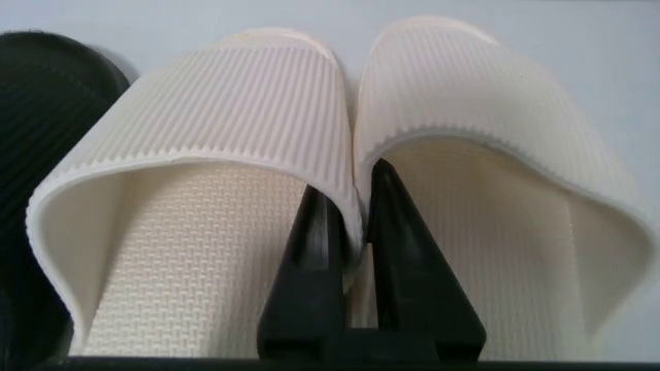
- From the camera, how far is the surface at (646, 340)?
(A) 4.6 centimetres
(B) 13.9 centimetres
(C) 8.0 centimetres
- B
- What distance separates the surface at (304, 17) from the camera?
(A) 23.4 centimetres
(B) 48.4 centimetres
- A
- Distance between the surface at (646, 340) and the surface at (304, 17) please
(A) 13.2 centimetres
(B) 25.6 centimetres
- B
